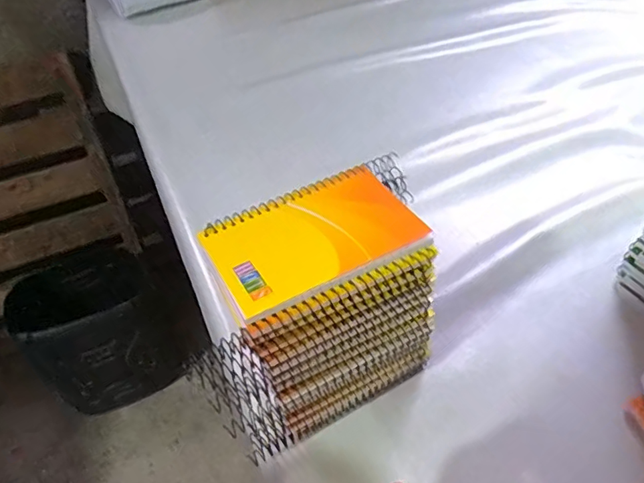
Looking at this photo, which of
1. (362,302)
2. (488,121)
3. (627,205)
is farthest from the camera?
(488,121)

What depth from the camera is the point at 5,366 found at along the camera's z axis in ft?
3.923

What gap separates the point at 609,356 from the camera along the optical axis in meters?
0.443

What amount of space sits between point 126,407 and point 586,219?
1.053 metres

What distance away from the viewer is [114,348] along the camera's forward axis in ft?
3.362

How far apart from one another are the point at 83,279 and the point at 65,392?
26.0 centimetres

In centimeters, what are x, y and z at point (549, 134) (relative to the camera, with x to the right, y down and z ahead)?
(30.0, -14.2, 67.6)

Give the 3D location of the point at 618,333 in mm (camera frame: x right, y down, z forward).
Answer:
(265, 82, 459)

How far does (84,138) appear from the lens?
1076 millimetres

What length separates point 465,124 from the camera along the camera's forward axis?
2.265ft

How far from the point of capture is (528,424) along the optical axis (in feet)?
1.331

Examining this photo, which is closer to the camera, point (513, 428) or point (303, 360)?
point (303, 360)

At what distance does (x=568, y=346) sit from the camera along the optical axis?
0.451m

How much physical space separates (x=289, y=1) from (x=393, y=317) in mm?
923

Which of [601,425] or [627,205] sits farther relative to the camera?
[627,205]

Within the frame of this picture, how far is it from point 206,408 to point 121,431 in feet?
0.638

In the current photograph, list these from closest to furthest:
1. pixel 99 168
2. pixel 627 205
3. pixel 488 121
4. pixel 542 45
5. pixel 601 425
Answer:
1. pixel 601 425
2. pixel 627 205
3. pixel 488 121
4. pixel 542 45
5. pixel 99 168

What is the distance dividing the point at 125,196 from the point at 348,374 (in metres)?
1.123

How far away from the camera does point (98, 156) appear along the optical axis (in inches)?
43.56

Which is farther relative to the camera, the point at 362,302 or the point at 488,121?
the point at 488,121

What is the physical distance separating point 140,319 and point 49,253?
1.114 feet

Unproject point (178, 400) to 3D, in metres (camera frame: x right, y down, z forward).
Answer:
(-0.338, 0.375, 1.186)

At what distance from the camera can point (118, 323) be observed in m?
1.002
